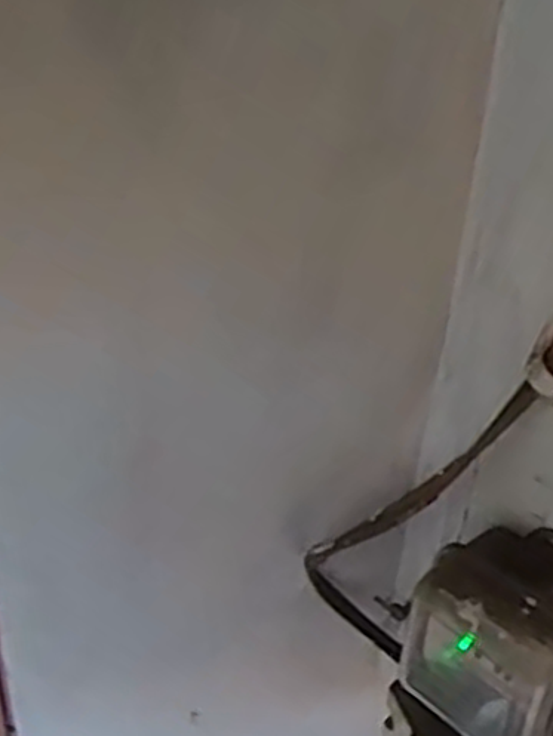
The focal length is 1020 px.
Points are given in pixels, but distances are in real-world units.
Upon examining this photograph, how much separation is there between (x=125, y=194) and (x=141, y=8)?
0.107 meters

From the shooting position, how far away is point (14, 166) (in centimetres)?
55.0

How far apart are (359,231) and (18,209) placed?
194 mm

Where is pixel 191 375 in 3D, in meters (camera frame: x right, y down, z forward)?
(-0.054, 0.005, 0.663)

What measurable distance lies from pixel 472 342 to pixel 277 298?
12.8 centimetres

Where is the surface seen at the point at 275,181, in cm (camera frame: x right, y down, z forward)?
(0.0, -10.5, 58.5)

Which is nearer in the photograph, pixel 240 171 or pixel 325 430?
pixel 240 171

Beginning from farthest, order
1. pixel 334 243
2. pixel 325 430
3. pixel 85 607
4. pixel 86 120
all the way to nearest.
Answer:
pixel 85 607
pixel 325 430
pixel 334 243
pixel 86 120

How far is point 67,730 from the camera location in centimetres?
90.2

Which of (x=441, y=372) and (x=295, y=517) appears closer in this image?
(x=441, y=372)

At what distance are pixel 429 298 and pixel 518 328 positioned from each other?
0.061 meters

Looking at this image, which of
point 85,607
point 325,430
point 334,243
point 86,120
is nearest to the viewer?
point 86,120

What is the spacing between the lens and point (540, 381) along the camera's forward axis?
22.76 inches

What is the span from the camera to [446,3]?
53.6 centimetres

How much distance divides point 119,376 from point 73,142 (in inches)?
6.21

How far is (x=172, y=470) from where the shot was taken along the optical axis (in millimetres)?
716

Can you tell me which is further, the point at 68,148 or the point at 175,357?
the point at 175,357

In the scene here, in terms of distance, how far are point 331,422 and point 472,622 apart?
17.1 cm

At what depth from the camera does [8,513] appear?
2.319 feet

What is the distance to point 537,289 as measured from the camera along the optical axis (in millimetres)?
590

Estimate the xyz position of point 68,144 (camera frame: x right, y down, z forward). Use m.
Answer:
(-0.108, -0.117, 0.555)

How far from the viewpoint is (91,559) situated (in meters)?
0.757

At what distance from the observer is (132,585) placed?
782 millimetres
